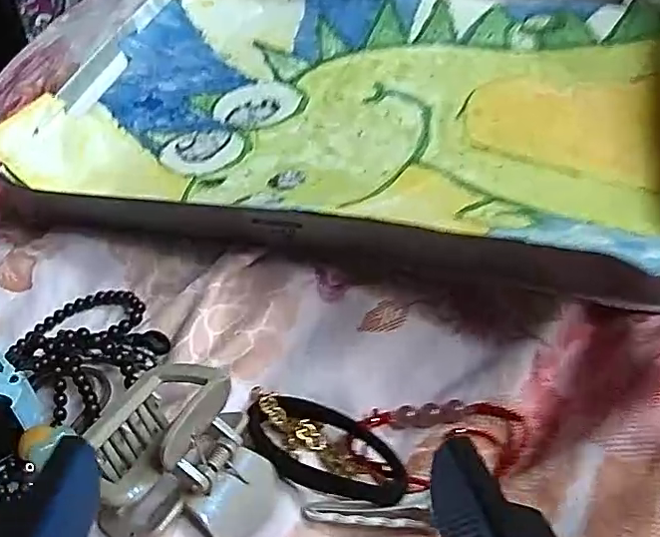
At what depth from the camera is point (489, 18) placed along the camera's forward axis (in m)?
0.352

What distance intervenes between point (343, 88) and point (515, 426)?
0.213 m

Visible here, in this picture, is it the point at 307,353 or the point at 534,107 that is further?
the point at 534,107

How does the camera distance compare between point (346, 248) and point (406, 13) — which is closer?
point (346, 248)

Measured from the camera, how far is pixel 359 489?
0.182m

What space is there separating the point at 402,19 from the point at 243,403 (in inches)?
10.47

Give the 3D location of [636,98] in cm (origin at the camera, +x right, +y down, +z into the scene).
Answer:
(15.5, -8.5, 27.2)

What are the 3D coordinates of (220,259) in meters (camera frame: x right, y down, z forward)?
(-0.047, -0.004, 0.260)

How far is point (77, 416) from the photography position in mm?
207

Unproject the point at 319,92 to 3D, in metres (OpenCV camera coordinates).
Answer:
(-0.005, -0.099, 0.337)

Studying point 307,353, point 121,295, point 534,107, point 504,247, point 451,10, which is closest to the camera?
point 504,247

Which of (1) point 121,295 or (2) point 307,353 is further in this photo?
(1) point 121,295

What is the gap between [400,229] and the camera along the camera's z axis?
0.711 feet

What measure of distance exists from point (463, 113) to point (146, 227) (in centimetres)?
16.7

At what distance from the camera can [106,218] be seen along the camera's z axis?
28.2 centimetres

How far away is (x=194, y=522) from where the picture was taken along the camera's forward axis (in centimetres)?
17.5

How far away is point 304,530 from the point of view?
18.1 cm

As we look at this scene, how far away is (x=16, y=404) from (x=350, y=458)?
12.3 cm

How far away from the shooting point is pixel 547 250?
196 mm

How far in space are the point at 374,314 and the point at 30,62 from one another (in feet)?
1.533

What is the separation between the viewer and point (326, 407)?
211 millimetres

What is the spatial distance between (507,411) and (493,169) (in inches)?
4.53

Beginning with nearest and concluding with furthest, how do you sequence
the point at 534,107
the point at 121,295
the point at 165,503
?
the point at 165,503 < the point at 121,295 < the point at 534,107
